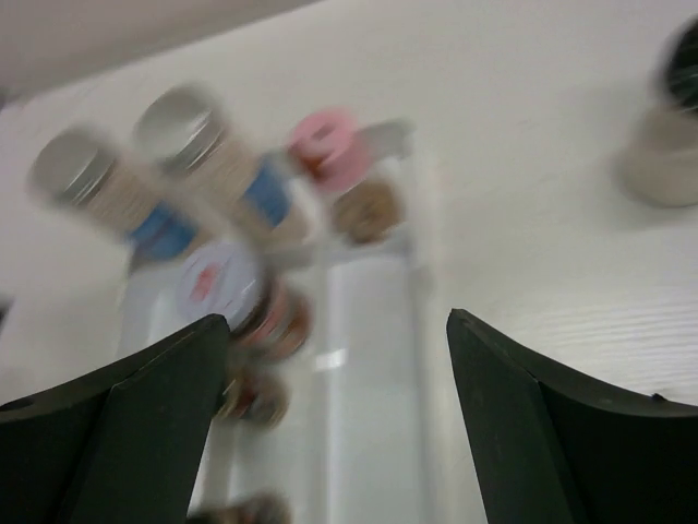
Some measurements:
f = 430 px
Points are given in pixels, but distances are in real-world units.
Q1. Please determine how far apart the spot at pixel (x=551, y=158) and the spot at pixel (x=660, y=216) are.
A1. 8.6 centimetres

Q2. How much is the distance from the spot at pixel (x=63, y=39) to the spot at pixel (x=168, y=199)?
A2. 48.0 centimetres

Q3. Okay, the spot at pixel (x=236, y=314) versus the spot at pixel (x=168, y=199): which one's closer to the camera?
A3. the spot at pixel (x=236, y=314)

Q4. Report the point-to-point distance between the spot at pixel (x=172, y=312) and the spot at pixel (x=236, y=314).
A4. 16.9 centimetres

